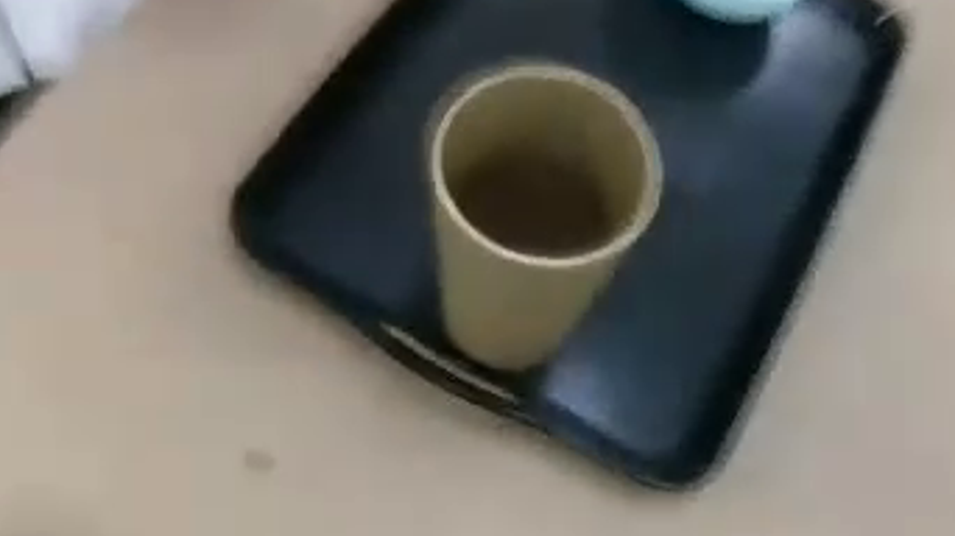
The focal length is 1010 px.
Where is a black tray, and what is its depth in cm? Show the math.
Location: (760, 110)
Edge pixels: (367, 36), (805, 271)
Apparent span = √((805 - 367)² + (271 - 36)²) = 497 px
True span ≈ 28.7 cm
Distance = focal length · true span / apparent span = 1010 · 28.7 / 497 = 58.3 cm
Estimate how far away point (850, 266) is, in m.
0.58
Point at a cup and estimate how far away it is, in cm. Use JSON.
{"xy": [543, 157], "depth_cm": 44.6}
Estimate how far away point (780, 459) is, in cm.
52.7
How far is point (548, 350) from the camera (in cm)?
49.5
